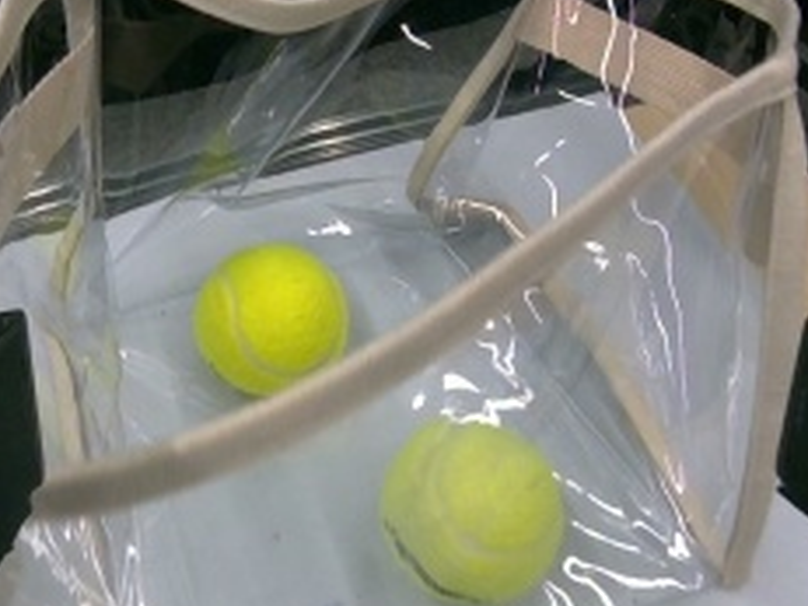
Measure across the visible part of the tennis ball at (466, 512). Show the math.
True span ≈ 6.5 cm
Opposite edges: (381, 498), (564, 528)
Span in pixels = sqrt((564 - 381)^2 + (528 - 498)^2) = 185 px
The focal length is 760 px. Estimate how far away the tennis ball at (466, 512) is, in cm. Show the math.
Distance = focal length * true span / span in pixels = 760 * 6.5 / 185 = 26.7 cm
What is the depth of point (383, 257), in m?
0.40
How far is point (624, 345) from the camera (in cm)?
36.4
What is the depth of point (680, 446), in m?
0.33
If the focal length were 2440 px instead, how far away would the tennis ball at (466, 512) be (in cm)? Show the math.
Distance = focal length * true span / span in pixels = 2440 * 6.5 / 185 = 85.7 cm
